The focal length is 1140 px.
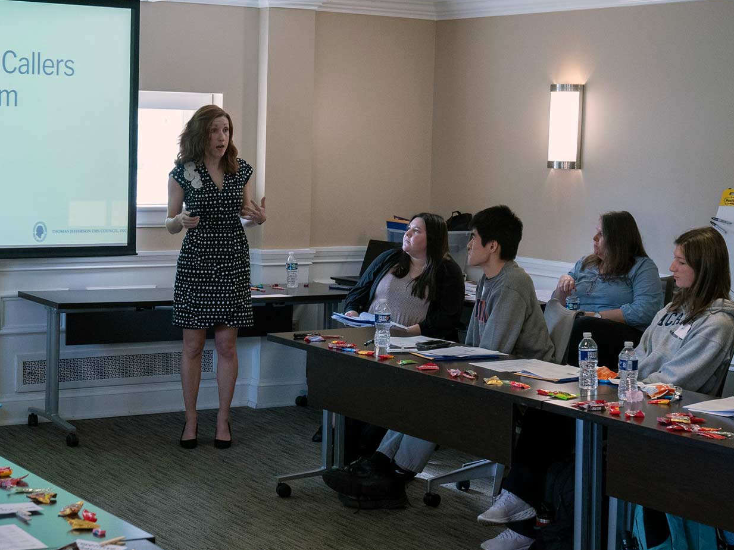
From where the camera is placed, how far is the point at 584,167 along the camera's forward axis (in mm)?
7052

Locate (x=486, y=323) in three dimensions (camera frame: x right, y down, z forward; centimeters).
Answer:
(52, 21, 505)

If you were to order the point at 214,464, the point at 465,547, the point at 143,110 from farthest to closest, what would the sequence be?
the point at 143,110, the point at 214,464, the point at 465,547

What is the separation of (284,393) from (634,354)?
3.37 metres

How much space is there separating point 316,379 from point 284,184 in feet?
7.62

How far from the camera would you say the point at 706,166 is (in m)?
6.39

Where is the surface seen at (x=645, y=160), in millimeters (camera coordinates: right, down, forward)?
(1598, -661, 6697)

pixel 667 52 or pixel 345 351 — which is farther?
pixel 667 52

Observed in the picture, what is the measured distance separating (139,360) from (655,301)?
10.1ft

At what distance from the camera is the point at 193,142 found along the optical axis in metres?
5.96

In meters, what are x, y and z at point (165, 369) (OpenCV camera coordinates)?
(-1.26, 0.59, 7.05)

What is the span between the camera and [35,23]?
6346mm

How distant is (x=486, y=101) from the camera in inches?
301

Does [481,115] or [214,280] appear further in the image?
[481,115]

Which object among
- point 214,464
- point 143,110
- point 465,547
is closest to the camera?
point 465,547

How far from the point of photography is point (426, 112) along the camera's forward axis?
314 inches

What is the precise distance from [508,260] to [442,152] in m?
3.13

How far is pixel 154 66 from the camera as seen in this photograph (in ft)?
22.3

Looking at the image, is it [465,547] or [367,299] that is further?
[367,299]

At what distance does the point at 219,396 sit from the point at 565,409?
9.01 feet

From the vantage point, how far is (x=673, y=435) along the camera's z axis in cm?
349

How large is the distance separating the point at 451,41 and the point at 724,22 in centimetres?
209

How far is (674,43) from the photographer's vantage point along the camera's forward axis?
21.4ft
